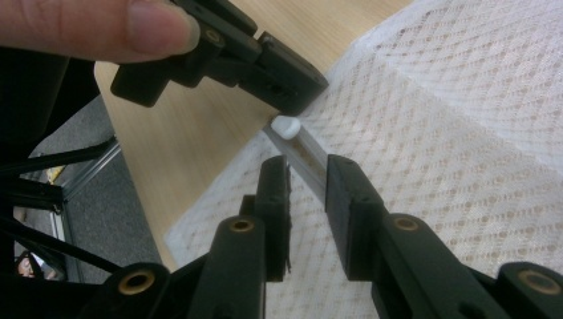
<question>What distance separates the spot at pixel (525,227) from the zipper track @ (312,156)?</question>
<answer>8.8 centimetres</answer>
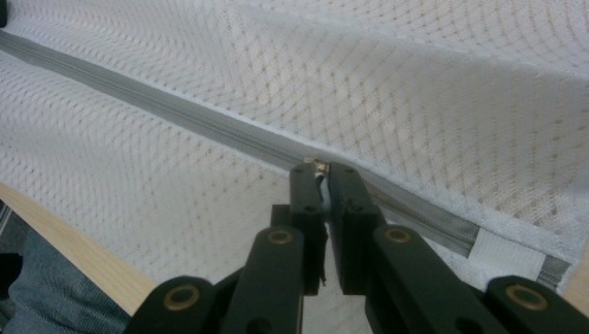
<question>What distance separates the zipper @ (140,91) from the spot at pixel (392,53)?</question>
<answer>14.8 centimetres</answer>
